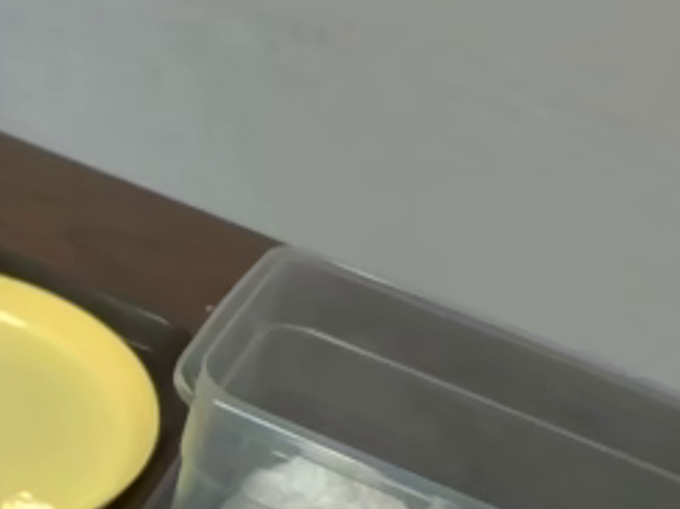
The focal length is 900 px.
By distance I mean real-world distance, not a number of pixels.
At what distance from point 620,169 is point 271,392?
0.301 metres

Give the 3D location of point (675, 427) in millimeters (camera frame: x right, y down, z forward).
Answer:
(132, 69, 359)

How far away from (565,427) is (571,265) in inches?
9.75

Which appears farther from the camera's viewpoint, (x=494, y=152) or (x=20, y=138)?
(x=20, y=138)

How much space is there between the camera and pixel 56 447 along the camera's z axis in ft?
1.147

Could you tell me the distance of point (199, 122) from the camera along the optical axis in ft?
2.020

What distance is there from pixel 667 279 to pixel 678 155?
7.9cm

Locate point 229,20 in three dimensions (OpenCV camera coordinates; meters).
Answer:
(-0.072, -0.150, 0.590)

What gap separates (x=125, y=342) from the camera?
1.433 ft

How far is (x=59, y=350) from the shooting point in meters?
0.402

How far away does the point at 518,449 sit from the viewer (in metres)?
0.372

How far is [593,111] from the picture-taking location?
565 millimetres

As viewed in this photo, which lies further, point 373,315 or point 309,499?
point 373,315

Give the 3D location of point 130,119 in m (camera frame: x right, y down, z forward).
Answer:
(-0.147, -0.093, 0.625)

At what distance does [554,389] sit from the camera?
362 millimetres

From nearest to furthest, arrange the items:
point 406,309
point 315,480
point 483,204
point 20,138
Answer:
point 315,480, point 406,309, point 483,204, point 20,138

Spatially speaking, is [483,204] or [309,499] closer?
[309,499]

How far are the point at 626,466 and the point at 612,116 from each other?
0.265 meters

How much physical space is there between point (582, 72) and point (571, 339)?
0.572 ft

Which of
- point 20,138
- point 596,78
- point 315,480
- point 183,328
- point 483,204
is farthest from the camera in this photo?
point 20,138

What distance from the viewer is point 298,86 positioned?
595mm

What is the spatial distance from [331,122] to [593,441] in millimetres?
304

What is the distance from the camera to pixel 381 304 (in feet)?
1.190
